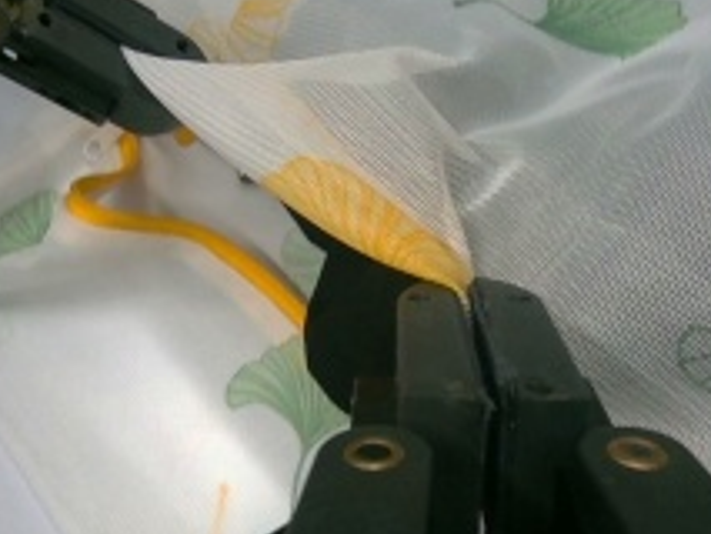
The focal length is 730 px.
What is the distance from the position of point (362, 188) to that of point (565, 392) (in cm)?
7.5

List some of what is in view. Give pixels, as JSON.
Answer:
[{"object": "yellow cord", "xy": [178, 238]}]

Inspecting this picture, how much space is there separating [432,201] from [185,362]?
0.347 ft

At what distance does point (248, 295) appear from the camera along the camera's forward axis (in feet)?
0.719

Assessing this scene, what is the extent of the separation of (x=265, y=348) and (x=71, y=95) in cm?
8.6

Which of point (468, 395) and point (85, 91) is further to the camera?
point (85, 91)

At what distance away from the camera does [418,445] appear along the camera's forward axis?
0.071 meters

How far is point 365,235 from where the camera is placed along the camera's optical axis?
0.465 feet

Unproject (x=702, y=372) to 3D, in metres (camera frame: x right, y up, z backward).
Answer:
(0.089, -0.027, -0.179)

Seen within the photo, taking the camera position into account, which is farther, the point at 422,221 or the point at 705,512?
the point at 422,221

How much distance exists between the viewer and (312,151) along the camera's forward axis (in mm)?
147

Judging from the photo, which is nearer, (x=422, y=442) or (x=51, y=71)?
(x=422, y=442)

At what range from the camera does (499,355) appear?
0.277 ft

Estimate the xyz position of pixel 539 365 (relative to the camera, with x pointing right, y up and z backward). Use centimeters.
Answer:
(2.1, -1.1, -8.2)

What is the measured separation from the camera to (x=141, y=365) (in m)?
0.218

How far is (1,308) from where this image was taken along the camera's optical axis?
239 millimetres

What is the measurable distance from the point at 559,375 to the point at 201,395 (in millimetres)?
148

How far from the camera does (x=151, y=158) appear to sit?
25.0cm
